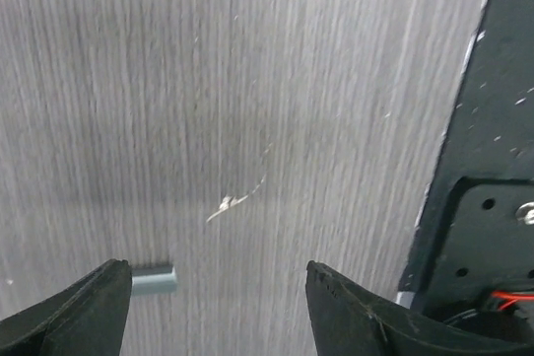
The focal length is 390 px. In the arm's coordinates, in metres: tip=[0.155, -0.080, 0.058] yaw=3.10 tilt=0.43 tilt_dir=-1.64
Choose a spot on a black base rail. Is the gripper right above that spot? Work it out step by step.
Black base rail: pixel (491, 179)
Going straight down, the gripper lands at: (216, 214)
Gap right in the picture ≈ 0.137 m
Gap up in the picture ≈ 0.018 m
Picture right, in the arm's axes = (cos(yaw), sin(yaw)) = (cos(3.10), sin(3.10)) = (-0.999, 0.042)
Picture up, in the arm's axes = (-sin(yaw), cos(yaw)) = (-0.042, -0.999)
Move = gap right × picture right + gap up × picture up = 0.137 × (-0.999, 0.042) + 0.018 × (-0.042, -0.999) = (-0.138, -0.012) m
Goal = tip + move = (0.155, -0.080) + (-0.138, -0.012) = (0.017, -0.092) m
Length of the move = √((-0.138)² + (-0.012)²) = 0.139 m
Lined up (within 0.02 m)? 0.139 ≥ 0.02, so no
